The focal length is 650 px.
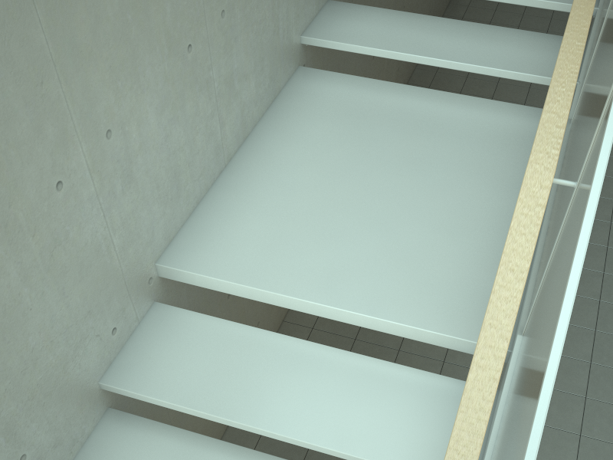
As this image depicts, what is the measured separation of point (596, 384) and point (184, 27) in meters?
3.30

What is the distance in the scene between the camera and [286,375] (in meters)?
2.56

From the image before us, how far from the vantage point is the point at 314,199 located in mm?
3194

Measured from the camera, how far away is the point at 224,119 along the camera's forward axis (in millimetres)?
3320

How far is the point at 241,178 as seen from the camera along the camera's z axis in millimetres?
3333

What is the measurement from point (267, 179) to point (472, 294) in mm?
1169

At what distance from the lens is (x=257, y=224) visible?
3060 mm

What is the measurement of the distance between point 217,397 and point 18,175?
1009 millimetres

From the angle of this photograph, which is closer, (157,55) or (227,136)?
(157,55)

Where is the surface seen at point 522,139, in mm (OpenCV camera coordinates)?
(1098, -437, 3563)

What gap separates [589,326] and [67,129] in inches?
151

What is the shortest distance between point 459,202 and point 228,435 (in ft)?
6.60

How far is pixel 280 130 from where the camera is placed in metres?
3.65

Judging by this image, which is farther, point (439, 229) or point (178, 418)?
point (178, 418)

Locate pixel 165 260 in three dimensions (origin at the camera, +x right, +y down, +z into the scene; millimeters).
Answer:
(-597, 130, 2879)

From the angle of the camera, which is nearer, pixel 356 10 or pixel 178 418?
pixel 178 418

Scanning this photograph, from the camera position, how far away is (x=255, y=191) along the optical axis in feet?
10.7

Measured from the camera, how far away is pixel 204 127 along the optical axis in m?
3.13

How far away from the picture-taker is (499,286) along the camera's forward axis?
1746 millimetres

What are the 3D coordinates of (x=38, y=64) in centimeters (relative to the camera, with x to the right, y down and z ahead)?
(-75, -44, 208)

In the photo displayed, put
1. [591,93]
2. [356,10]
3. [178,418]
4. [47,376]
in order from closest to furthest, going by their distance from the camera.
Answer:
1. [47,376]
2. [591,93]
3. [178,418]
4. [356,10]

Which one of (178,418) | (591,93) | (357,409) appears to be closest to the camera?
(357,409)

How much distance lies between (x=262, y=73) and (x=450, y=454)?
101 inches
